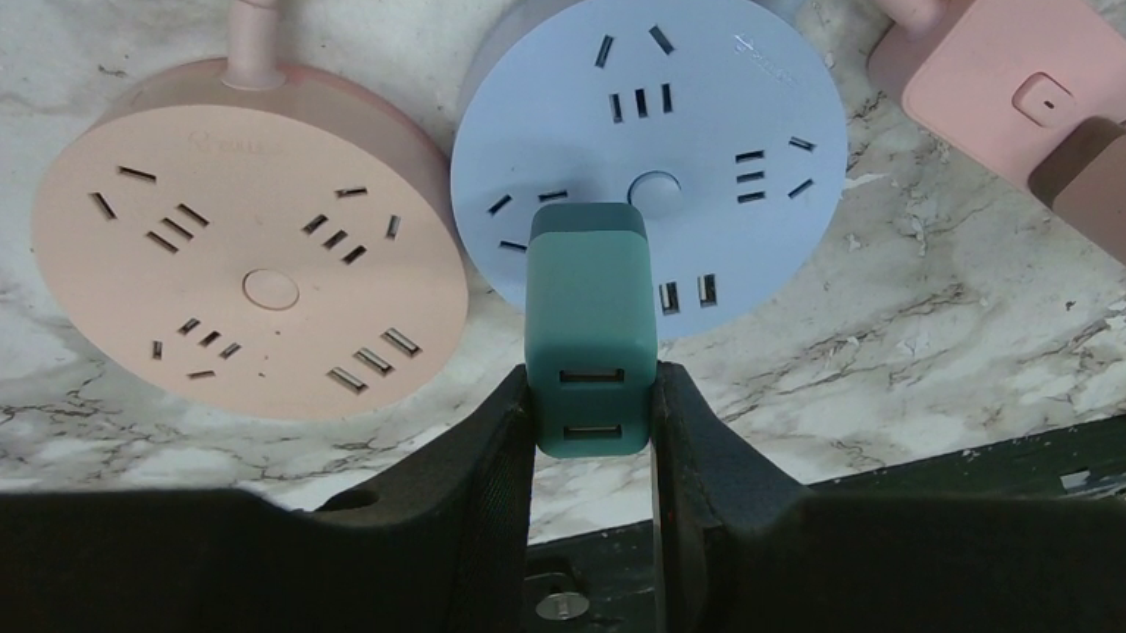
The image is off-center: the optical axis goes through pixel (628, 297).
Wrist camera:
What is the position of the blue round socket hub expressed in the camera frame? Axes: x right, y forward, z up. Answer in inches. [0.2, 6.1, 1.9]
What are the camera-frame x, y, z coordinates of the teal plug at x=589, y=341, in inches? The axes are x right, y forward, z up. [-0.3, 4.8, -0.3]
